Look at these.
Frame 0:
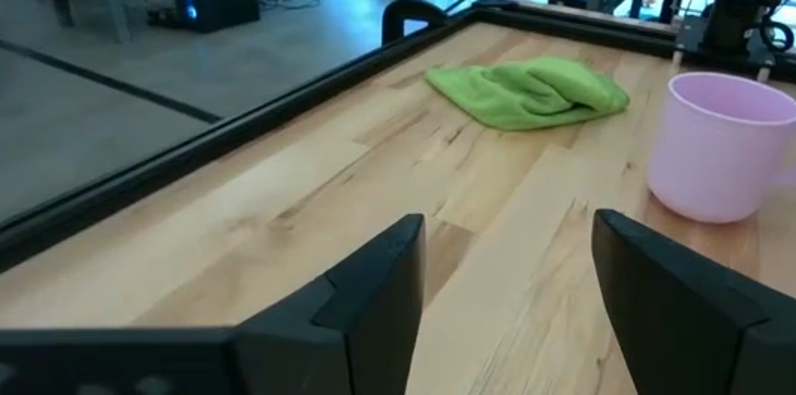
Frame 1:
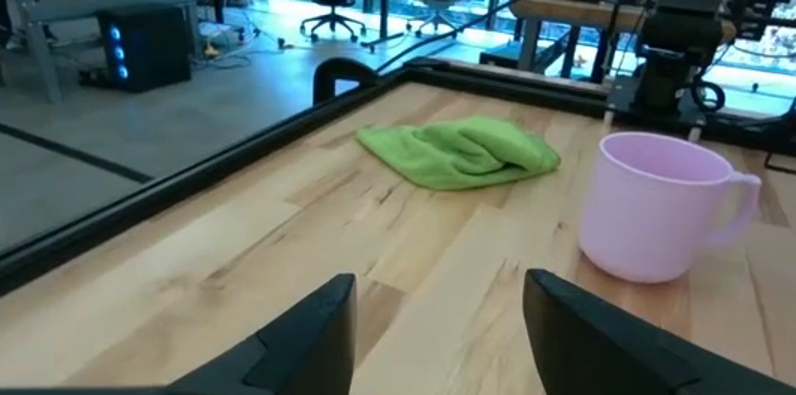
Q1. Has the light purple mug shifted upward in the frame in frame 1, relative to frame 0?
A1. no

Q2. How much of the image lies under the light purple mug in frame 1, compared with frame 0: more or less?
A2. less

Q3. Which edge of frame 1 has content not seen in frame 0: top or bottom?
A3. top

